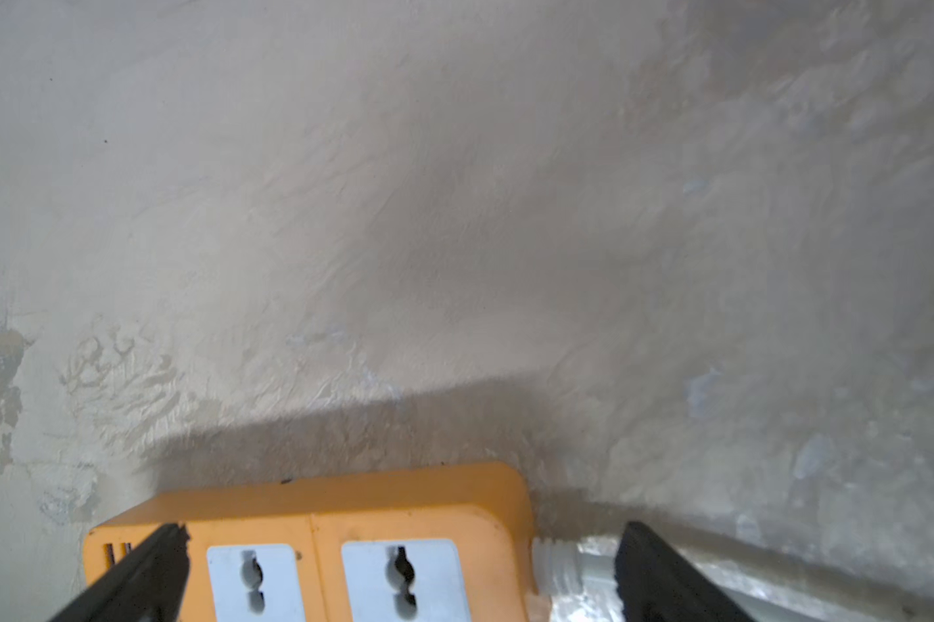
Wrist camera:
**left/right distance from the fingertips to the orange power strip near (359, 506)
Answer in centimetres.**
left 1.3 cm

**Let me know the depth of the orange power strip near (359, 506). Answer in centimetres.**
12.6 cm

